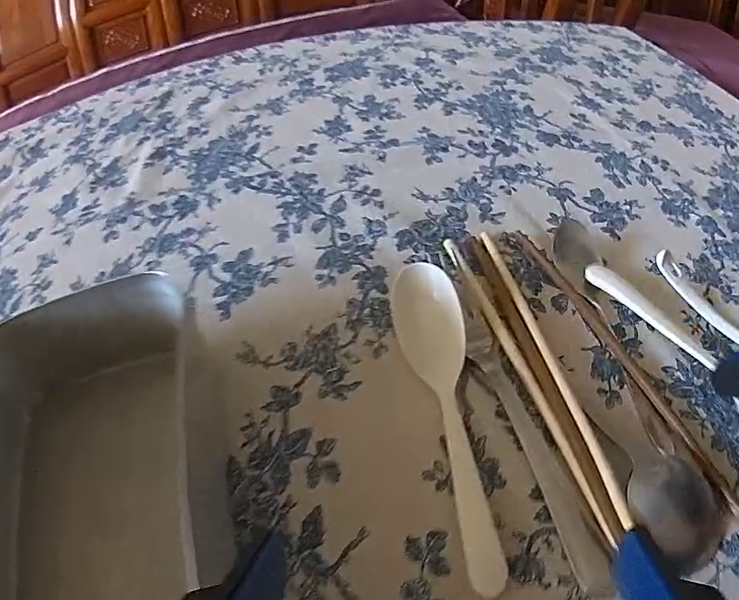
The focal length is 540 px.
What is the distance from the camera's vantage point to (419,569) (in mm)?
178

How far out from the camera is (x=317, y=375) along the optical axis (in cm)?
24.7

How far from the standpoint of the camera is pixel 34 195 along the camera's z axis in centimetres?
42.5

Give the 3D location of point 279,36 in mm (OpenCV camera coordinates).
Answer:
(-202, -553, 1014)

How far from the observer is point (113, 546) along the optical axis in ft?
0.626

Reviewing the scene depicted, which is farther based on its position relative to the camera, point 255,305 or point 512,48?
point 512,48

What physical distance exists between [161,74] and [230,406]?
21.06 inches

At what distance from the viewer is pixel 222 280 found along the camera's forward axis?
302 mm

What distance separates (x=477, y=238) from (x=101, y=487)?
0.240 meters

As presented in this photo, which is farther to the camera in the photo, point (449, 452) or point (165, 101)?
point (165, 101)

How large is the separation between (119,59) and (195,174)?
3.304 ft

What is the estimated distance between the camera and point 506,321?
259 millimetres

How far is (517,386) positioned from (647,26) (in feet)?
3.716

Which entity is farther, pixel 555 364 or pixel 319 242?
pixel 319 242

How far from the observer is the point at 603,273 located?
0.267m

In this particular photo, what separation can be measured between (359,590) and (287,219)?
23.1cm

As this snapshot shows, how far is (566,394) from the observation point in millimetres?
218

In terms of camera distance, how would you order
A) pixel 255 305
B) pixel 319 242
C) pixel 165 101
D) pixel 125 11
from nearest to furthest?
pixel 255 305 → pixel 319 242 → pixel 165 101 → pixel 125 11

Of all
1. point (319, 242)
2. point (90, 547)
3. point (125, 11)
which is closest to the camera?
point (90, 547)

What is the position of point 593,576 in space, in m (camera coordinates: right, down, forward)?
(0.082, 0.101, 0.167)

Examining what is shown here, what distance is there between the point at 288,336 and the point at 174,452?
81 millimetres

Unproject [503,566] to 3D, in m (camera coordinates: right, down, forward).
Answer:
(0.047, 0.096, 0.172)

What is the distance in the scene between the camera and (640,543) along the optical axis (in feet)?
0.308
